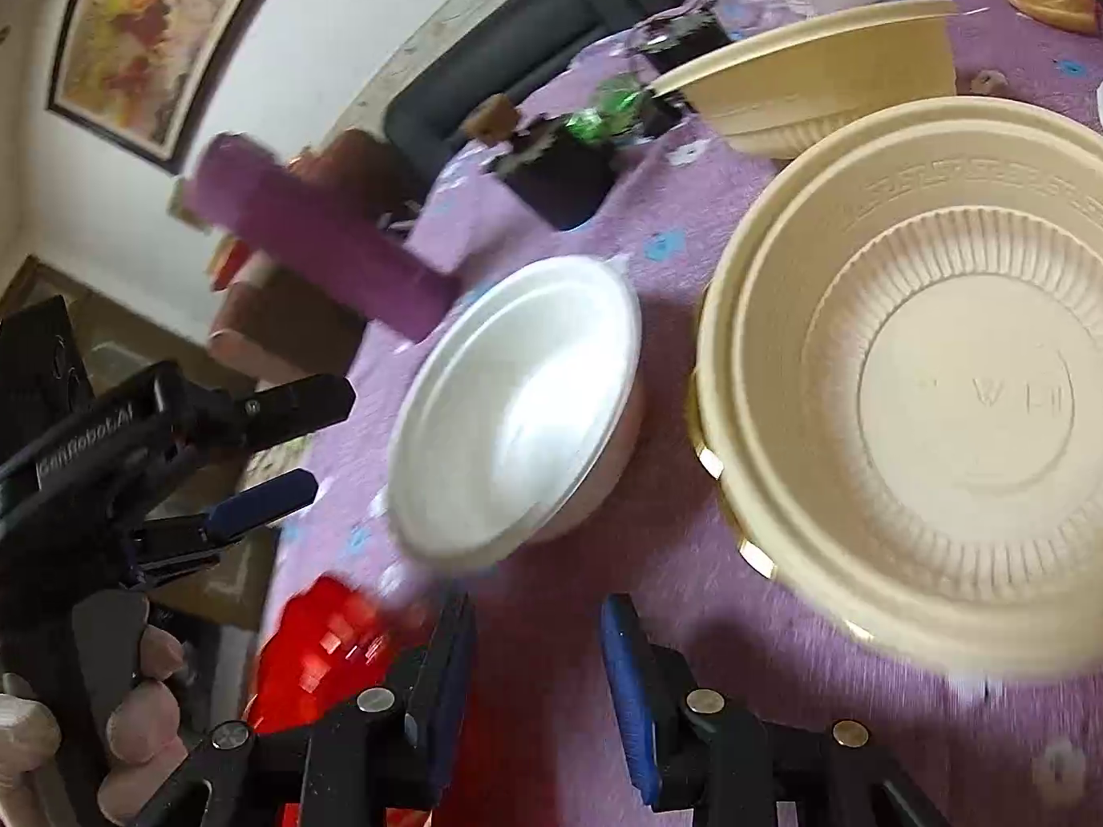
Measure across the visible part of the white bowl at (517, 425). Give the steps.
Real size ≈ 12.6 cm
Edge pixels: (436, 569), (610, 267)
Size in the image = √((610 - 436)² + (569 - 267)²) = 349 px
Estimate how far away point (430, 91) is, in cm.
113.1
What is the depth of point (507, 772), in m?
0.166
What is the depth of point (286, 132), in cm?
141.8
